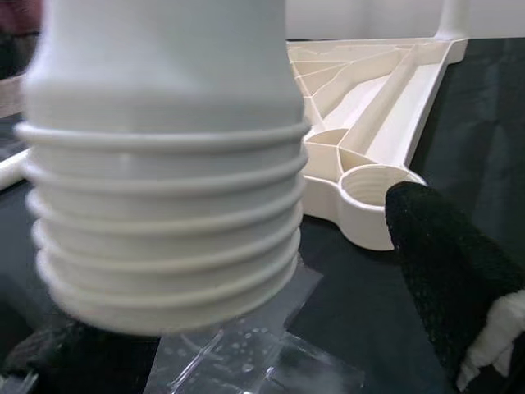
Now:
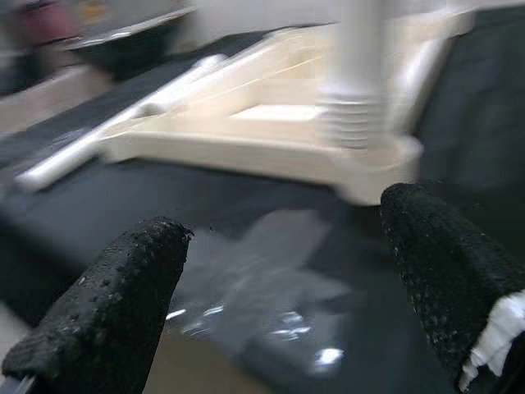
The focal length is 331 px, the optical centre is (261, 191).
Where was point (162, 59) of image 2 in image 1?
hidden
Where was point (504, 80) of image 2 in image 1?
[505, 114]
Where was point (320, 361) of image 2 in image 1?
out of view
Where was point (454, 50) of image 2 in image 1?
[449, 78]
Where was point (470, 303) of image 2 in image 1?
on the gripper
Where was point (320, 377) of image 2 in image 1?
out of view
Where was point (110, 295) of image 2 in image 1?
on the gripper
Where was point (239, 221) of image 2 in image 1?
hidden
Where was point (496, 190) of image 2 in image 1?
[517, 243]
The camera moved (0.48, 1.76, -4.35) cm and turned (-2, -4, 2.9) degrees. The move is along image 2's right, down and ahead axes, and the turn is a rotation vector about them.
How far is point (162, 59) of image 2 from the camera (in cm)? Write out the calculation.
In image 1: hidden, so can't triangulate
Depth ≈ 101.6 cm
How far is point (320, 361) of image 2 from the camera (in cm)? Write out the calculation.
In image 1: out of view, so can't triangulate
Depth ≈ 17.2 cm
